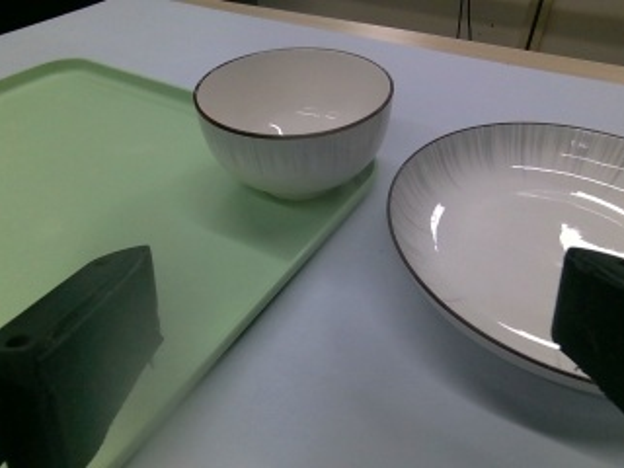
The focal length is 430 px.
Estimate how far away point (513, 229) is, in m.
0.241
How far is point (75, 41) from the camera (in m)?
0.503
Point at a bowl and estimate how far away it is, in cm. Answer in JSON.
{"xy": [293, 102], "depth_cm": 29.6}
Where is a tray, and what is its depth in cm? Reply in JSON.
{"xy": [63, 170], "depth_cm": 30.3}
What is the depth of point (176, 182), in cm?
28.8
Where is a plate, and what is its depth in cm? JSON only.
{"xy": [513, 192], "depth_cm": 26.3}
